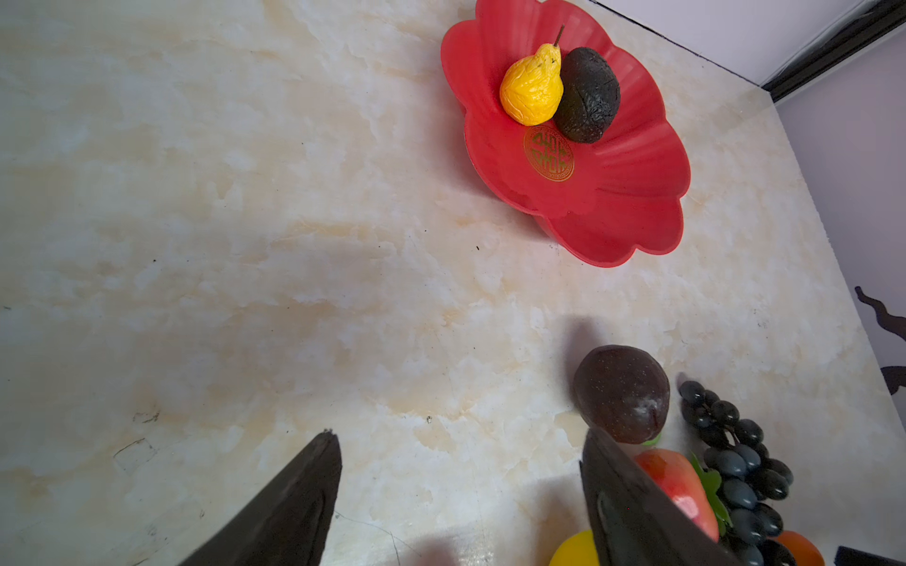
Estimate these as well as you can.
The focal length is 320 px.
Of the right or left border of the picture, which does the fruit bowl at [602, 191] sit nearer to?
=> right
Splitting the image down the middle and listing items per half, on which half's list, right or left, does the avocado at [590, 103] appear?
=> right
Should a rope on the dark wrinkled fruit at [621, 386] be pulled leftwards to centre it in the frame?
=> yes
